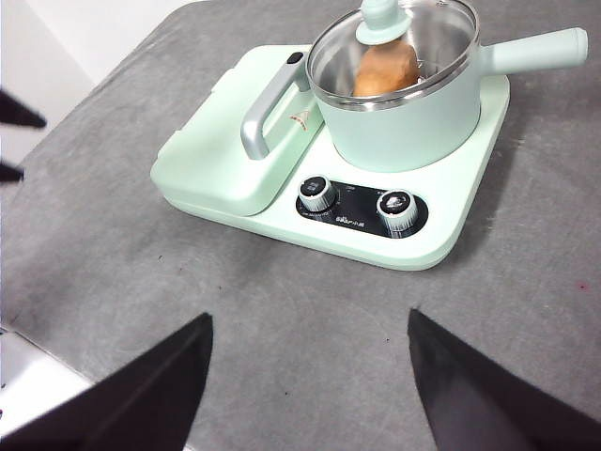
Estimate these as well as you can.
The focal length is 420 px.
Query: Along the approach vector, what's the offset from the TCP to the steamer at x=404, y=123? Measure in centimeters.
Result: It's 26.8cm.
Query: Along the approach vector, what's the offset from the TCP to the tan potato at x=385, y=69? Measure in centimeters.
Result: It's 30.4cm.
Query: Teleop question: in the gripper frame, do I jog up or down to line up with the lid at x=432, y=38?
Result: In the tool frame, pointing straight at the lid at x=432, y=38 requires the gripper to move up.
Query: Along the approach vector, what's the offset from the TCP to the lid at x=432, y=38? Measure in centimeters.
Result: It's 33.2cm.
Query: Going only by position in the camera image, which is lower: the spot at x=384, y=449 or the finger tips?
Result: The spot at x=384, y=449 is lower in the camera image.
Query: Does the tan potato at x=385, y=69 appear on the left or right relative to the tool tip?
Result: Easy: right.
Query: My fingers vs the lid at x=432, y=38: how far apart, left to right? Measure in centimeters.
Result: That's 11.7cm right.
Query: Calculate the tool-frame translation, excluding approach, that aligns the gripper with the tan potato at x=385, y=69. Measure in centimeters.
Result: The sideways and vertical offset from the gripper's axis to the tan potato at x=385, y=69 is 7.0cm right and 6.4cm up.
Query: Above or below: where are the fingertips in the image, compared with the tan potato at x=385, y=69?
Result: The fingertips appear below the tan potato at x=385, y=69 in the image.
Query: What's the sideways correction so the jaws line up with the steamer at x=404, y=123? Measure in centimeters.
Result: 8.2cm right to line up with the steamer at x=404, y=123.
